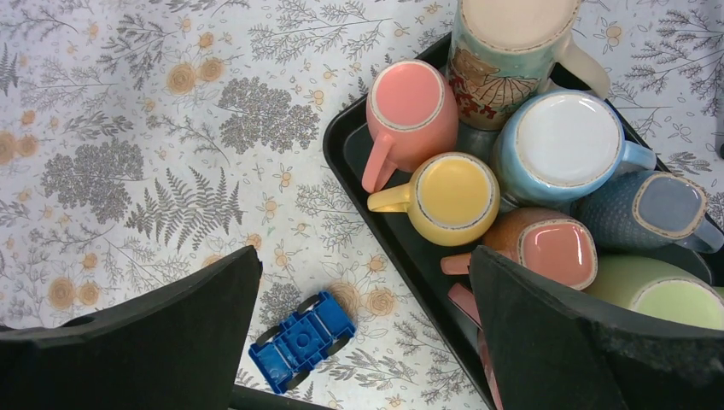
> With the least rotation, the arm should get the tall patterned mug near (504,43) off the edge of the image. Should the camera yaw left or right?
left
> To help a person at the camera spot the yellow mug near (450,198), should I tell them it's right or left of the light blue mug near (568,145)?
left
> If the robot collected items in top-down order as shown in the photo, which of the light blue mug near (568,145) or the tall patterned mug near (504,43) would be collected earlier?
the tall patterned mug
